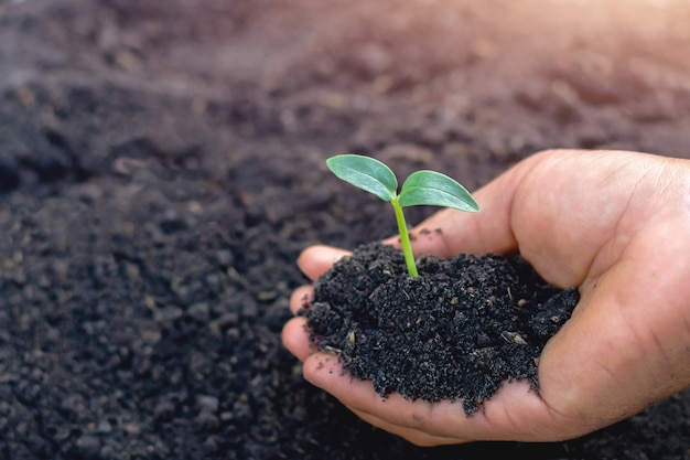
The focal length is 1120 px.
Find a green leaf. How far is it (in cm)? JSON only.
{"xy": [435, 192], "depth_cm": 37.0}
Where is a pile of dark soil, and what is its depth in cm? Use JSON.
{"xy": [435, 323], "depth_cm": 38.6}
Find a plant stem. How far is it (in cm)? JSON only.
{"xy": [405, 238], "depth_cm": 38.5}
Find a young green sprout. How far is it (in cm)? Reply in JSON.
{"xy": [408, 192], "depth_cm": 37.4}
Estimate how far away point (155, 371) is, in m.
0.443
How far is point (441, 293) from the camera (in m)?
0.389
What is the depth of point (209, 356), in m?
0.448
